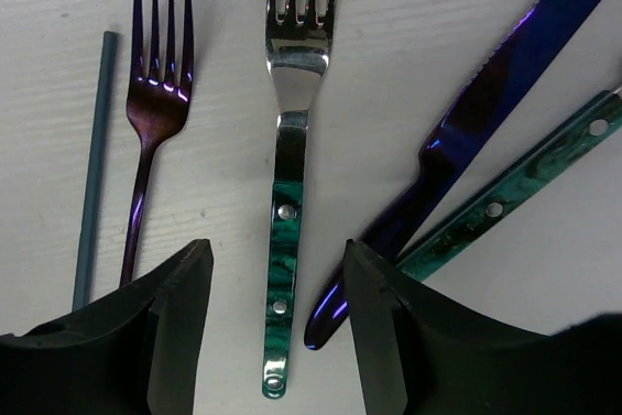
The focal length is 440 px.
To close up the packing gap between the gripper and the teal-handled knife seen at (606, 113), which direction should the teal-handled knife seen at (606, 113) be pushed, as seen from the camera, right or left? Answer in JSON. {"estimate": "left"}
From the camera's view, which of the two is not the rightmost: the teal-handled knife seen at (606, 113) or the dark purple knife seen at (481, 108)? Answer in JSON. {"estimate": "the dark purple knife"}
